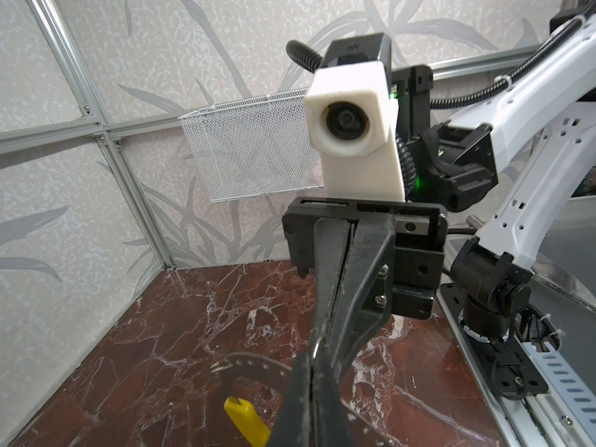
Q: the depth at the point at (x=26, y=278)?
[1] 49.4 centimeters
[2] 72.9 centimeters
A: 1
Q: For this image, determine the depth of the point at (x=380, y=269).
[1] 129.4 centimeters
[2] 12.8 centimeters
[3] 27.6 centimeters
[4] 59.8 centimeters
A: 2
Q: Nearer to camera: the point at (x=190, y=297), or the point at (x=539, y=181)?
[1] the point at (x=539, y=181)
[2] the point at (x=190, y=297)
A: 1
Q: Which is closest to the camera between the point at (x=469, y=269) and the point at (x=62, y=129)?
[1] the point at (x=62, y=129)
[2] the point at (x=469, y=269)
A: 2
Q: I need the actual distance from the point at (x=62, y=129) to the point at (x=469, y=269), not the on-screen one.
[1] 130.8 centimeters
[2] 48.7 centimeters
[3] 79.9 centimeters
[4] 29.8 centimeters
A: 3
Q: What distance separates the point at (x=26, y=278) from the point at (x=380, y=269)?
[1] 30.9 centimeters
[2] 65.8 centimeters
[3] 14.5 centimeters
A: 2
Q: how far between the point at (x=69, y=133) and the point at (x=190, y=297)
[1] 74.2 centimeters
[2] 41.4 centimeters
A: 2
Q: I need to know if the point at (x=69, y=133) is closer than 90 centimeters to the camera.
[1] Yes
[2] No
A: 1
